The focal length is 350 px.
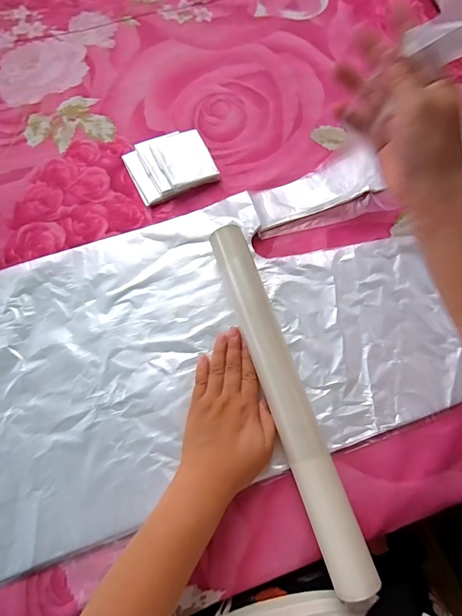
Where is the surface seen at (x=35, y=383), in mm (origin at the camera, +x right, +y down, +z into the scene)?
(-209, 81, 378)

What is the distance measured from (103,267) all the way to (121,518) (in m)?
0.26

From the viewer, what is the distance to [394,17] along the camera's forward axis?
0.53m

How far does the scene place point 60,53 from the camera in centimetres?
52.5

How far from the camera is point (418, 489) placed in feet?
1.10

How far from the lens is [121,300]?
404mm

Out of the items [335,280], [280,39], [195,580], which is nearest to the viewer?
[195,580]

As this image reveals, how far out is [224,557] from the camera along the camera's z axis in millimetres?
329

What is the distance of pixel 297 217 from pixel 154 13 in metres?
0.41

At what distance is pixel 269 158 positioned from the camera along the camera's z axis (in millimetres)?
463

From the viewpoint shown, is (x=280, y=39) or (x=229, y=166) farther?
(x=280, y=39)

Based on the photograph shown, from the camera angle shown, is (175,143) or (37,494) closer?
(37,494)

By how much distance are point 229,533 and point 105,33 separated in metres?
0.69

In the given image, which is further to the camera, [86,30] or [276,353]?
[86,30]

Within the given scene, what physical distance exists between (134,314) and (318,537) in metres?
0.28

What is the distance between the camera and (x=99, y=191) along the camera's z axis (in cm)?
45.4

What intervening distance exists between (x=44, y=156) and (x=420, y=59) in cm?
44.7

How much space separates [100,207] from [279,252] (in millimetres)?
233

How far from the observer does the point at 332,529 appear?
30.3 cm

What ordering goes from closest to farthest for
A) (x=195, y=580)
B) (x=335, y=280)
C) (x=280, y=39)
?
(x=195, y=580)
(x=335, y=280)
(x=280, y=39)

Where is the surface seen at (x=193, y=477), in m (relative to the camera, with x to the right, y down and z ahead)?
(-0.032, 0.146, 0.303)

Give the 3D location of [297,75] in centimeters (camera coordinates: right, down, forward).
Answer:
(9.4, -33.0, 50.2)

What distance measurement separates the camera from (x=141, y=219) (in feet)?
1.45
